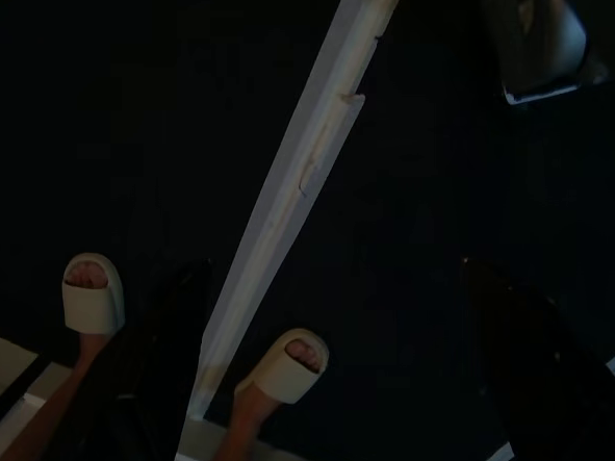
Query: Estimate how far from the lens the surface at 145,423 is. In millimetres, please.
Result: 69mm
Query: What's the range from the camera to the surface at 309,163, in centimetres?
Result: 47.2cm
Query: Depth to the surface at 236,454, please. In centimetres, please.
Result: 68.5cm
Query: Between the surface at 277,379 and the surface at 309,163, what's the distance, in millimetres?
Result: 366mm
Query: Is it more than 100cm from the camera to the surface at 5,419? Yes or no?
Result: No
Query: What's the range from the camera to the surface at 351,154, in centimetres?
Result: 45.9cm
